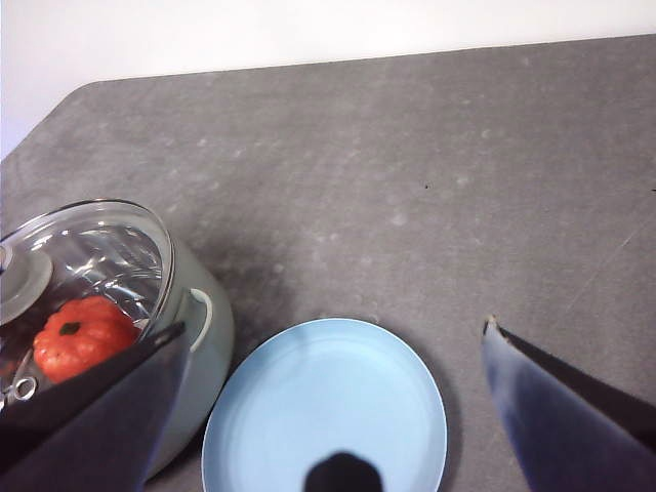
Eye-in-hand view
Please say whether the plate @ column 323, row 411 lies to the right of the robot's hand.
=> Nope
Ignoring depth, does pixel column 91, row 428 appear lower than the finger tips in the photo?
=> Yep
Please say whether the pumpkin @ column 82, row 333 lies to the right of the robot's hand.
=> Nope
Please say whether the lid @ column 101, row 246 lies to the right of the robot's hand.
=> Nope
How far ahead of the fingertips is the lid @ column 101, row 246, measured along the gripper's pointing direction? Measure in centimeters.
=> 30.6 cm
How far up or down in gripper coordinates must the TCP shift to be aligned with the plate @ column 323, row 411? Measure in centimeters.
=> Down: 20.7 cm
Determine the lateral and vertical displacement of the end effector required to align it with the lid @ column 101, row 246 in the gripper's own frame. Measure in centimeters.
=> Left: 22.7 cm, down: 9.3 cm
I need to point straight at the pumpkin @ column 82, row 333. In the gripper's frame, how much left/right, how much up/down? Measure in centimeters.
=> Left: 21.3 cm, down: 13.9 cm
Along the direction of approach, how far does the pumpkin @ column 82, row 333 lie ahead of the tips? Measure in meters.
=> 0.223 m
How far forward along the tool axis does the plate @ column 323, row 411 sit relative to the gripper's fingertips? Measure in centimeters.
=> 20.5 cm
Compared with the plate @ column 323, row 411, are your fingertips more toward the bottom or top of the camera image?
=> Top
